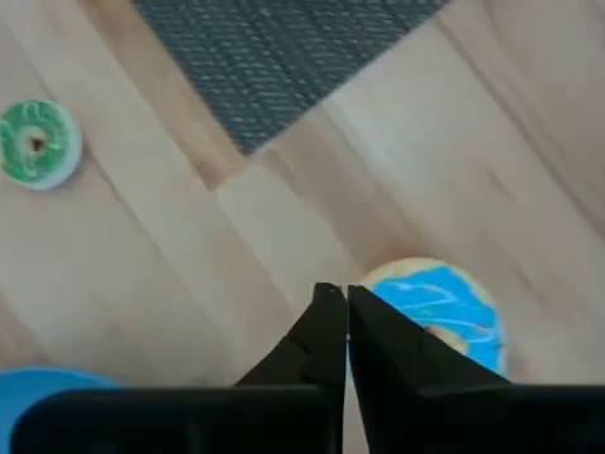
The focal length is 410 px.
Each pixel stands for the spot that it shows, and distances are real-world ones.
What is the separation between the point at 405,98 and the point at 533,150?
74mm

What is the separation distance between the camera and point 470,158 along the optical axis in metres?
0.220

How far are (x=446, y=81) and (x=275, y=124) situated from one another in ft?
0.318

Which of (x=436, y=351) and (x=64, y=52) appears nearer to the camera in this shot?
(x=436, y=351)

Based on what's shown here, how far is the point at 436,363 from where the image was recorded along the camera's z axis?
0.210 ft

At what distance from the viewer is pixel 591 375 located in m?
0.211

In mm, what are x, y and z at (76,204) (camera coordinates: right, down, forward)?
(-133, -13, 241)

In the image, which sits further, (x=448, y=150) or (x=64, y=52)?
(x=64, y=52)

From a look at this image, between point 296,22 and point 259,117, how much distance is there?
58 millimetres

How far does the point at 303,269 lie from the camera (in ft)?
0.745

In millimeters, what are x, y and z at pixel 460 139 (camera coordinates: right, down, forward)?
(86, -47, 221)

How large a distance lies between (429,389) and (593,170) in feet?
0.704

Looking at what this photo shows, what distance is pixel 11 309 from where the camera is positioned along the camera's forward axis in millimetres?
243

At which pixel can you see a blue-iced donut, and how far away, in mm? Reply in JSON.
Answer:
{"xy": [444, 313], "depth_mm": 191}

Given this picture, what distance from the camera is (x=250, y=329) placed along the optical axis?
0.229m

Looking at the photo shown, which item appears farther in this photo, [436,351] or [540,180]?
[540,180]

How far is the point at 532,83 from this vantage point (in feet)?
0.716

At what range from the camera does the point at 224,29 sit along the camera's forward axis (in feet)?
0.773
